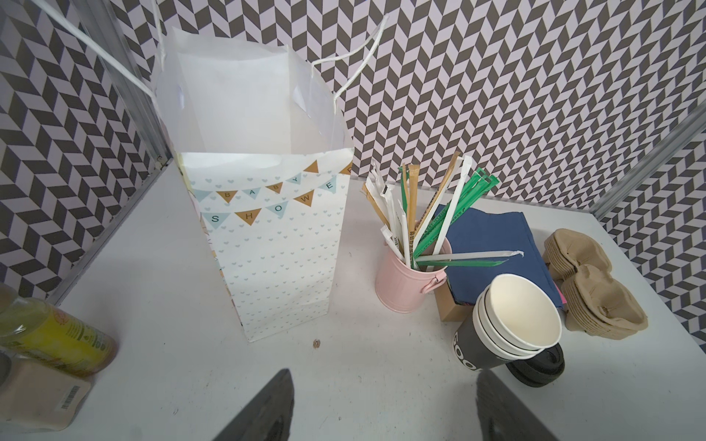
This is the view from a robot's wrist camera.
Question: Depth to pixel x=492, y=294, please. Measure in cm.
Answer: 29.5 cm

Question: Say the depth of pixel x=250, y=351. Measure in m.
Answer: 0.332 m

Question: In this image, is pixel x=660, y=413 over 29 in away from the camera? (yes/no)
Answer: no

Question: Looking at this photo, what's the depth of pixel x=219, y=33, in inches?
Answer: 16.3 in

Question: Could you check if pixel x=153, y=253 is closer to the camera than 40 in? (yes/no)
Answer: yes

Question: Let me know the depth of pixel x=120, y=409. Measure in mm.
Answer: 270 mm

